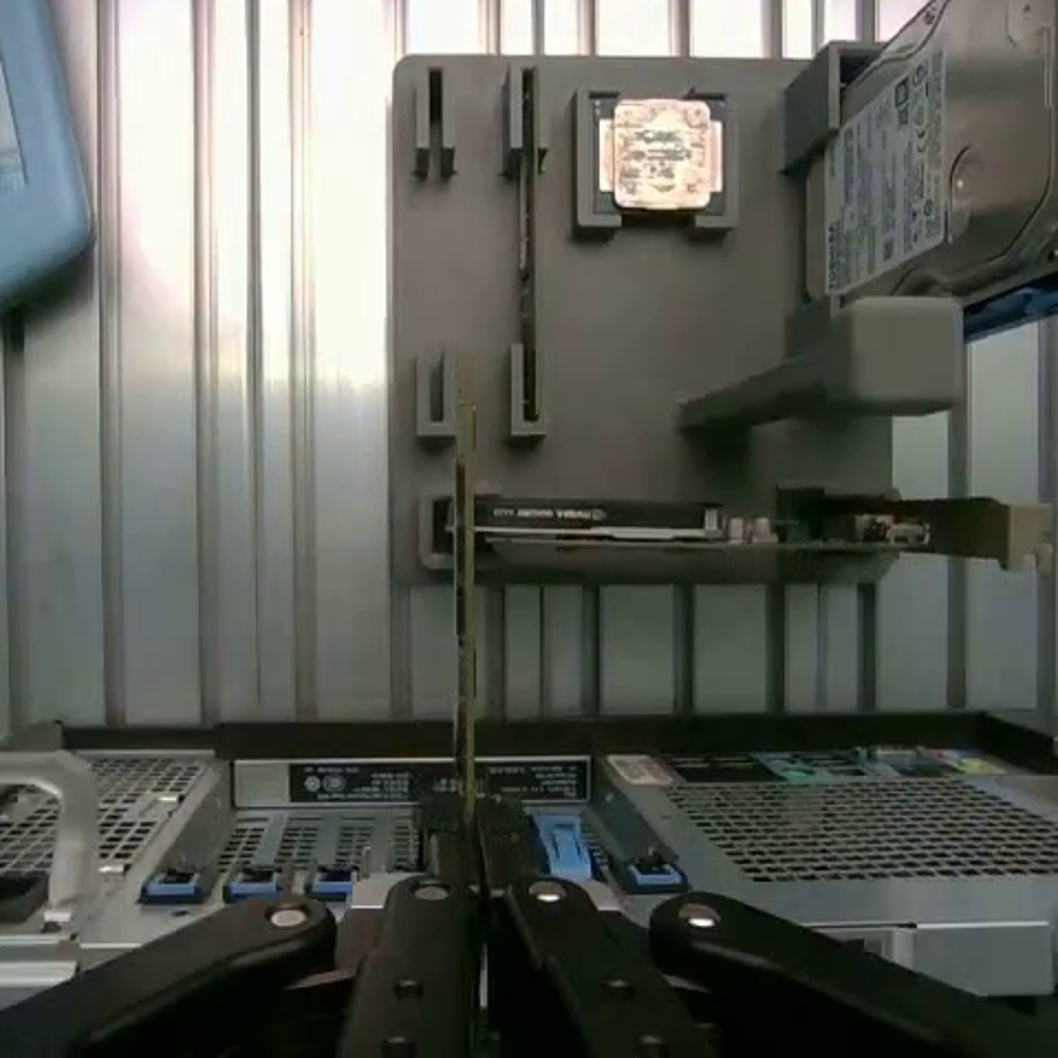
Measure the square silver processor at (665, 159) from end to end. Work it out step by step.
Physical span ≈ 4.4 cm
Opposite edges: (665, 100), (665, 210)
Apparent span = 210 − 100 = 110 px
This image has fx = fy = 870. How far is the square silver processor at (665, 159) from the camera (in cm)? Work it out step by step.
Distance from the camera = focal length × physical span ÷ apparent span = 870 × 4.4 ÷ 110 = 34.8 cm
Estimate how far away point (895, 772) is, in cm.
31.9
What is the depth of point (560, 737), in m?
0.349
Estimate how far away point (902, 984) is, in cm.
8.5
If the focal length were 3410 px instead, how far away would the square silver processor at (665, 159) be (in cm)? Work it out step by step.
Distance from the camera = focal length × physical span ÷ apparent span = 3410 × 4.4 ÷ 110 = 136.4 cm
